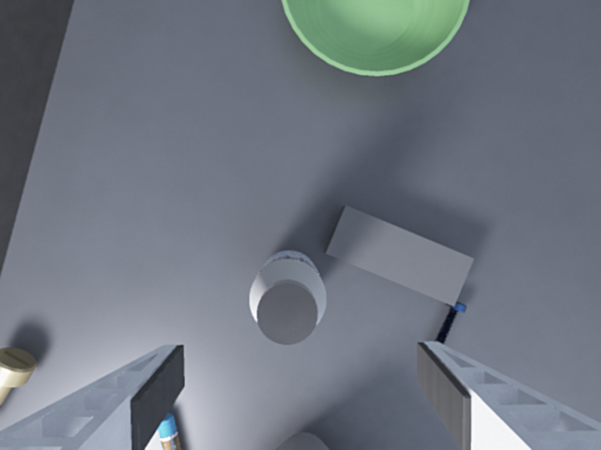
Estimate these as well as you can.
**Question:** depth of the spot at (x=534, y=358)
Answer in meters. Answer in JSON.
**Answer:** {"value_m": 0.332}

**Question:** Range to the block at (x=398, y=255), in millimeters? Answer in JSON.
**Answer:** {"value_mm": 303}

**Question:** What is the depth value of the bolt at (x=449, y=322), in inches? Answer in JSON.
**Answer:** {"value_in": 12.6}

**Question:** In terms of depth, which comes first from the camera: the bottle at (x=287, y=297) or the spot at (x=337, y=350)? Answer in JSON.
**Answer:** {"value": "bottle at (x=287, y=297)"}

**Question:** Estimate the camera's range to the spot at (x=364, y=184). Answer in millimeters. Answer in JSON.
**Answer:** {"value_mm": 329}

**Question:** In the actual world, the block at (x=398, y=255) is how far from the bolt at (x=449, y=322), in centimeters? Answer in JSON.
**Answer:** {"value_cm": 7.0}

